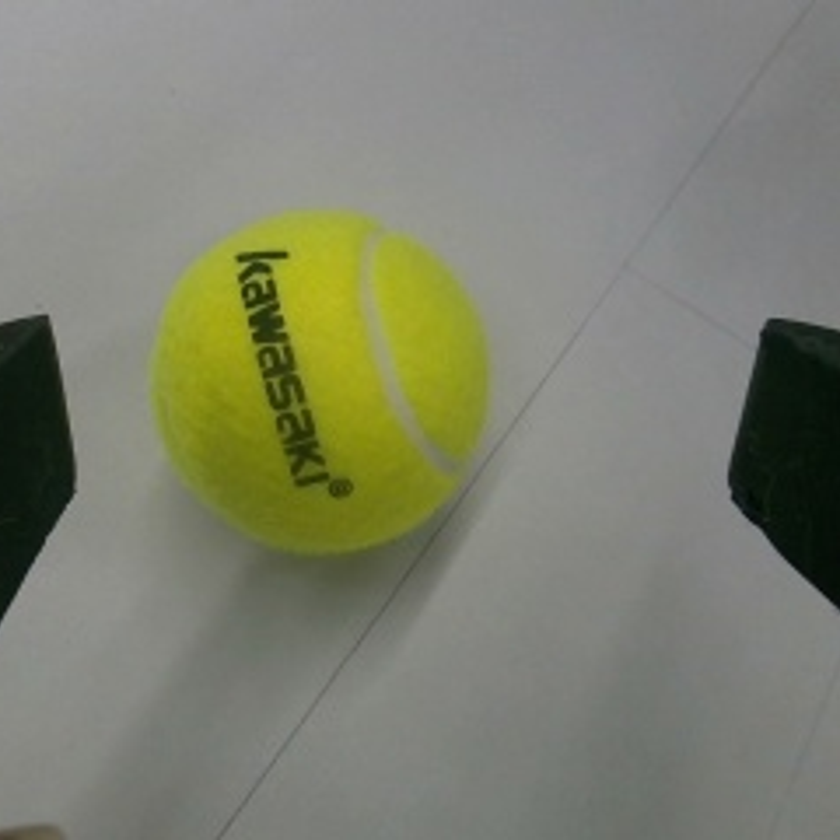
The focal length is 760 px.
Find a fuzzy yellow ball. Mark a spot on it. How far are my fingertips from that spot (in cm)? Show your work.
Where the fingertips would meet: pixel (387, 387), depth ≈ 10.8 cm
Fuzzy yellow ball: pixel (320, 379), depth ≈ 12.3 cm
Ahead = object depth - fingertip depth = 12.3 - 10.8 = 1.5 cm
Right of the fingertips ≈ -1.0 cm
Down from the fingertips ≈ -0.2 cm
Distance = √(ahead² + right² + down²) = √(1.5² + (-1.0)² + (-0.2)²) = 1.8 cm
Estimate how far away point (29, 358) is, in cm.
8.6
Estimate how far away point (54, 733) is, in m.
0.150
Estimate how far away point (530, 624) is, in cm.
17.0
